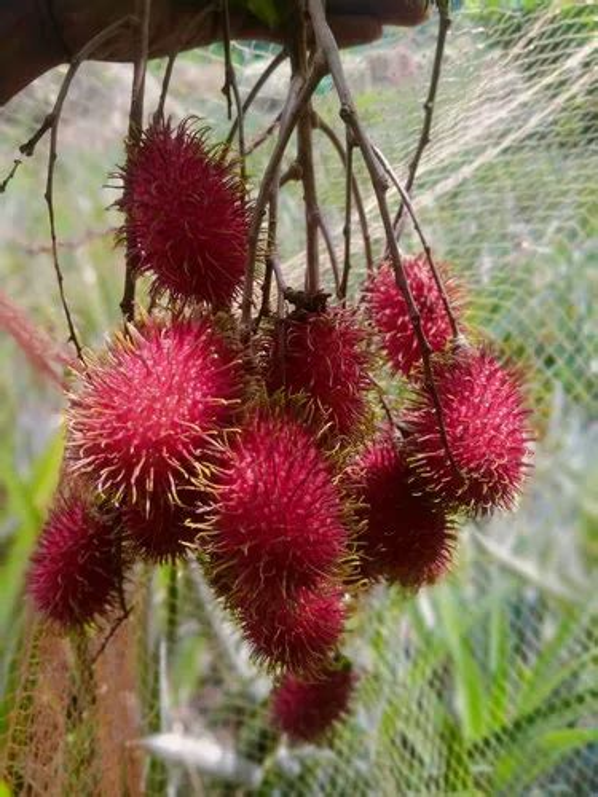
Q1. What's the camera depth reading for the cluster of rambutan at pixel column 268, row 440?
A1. Depth: 18 inches.

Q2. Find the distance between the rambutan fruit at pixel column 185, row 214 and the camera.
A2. That's 19 inches.

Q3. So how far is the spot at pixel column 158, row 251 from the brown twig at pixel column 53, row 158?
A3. Straight line: 3 inches.

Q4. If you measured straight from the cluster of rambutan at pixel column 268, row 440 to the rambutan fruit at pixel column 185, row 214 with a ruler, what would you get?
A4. That's roughly 3 inches.

